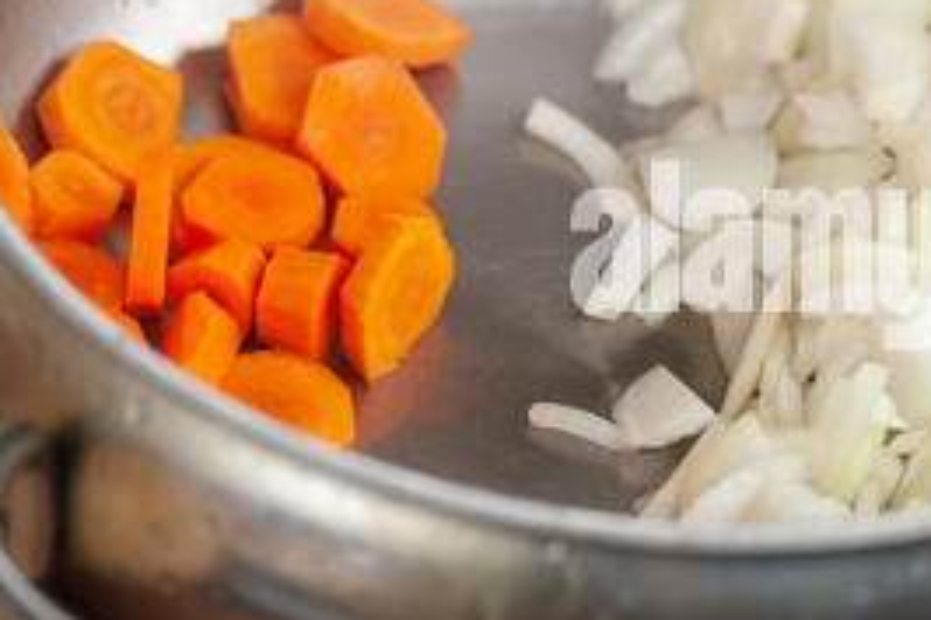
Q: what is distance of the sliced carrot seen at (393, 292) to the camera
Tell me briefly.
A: 52cm or so.
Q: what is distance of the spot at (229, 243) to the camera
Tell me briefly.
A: 52cm or so.
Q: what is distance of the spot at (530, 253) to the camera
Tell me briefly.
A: 54cm or so.
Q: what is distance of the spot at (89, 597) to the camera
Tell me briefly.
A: 45cm or so.
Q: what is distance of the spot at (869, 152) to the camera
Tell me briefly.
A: 55cm or so.
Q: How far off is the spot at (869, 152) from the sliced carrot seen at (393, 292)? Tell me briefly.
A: Just about 9cm.
